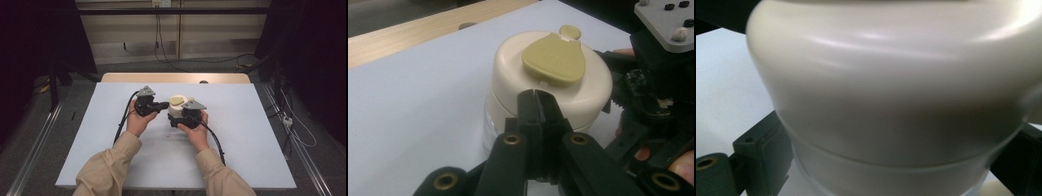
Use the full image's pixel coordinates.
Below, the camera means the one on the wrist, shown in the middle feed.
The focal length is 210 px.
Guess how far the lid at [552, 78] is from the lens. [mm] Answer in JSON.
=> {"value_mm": 93}
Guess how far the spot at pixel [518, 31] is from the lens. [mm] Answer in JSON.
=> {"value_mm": 381}
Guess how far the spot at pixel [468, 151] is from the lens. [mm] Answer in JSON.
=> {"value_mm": 202}
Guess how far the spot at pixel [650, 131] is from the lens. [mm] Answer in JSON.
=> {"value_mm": 129}
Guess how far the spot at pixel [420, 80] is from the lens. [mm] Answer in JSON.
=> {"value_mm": 252}
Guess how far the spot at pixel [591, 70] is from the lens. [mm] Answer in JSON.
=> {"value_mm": 118}
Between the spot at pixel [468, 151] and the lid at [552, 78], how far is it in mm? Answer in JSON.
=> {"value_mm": 142}
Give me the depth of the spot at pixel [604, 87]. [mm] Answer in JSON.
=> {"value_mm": 115}
